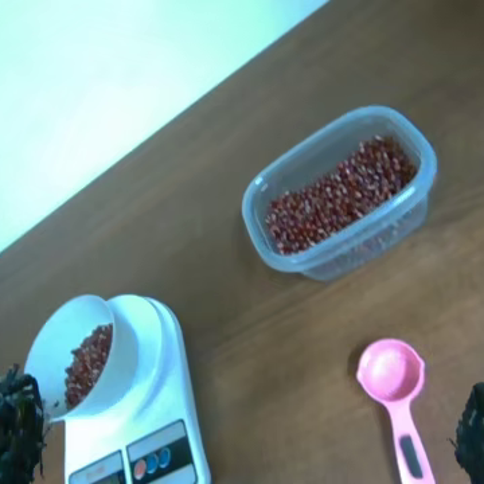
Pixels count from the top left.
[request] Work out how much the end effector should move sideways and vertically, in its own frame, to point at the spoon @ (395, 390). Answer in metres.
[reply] right: 0.099 m / down: 0.158 m
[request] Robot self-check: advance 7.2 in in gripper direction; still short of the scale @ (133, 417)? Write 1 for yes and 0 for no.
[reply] 1
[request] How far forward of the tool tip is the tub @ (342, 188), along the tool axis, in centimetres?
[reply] 31.2 cm
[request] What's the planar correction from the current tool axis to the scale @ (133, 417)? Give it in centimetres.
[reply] left: 11.7 cm / down: 24.8 cm
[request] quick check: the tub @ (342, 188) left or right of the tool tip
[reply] right
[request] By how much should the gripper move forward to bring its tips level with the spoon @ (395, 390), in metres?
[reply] 0.171 m
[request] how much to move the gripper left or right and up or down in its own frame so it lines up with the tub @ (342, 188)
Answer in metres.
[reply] right: 0.075 m / down: 0.051 m
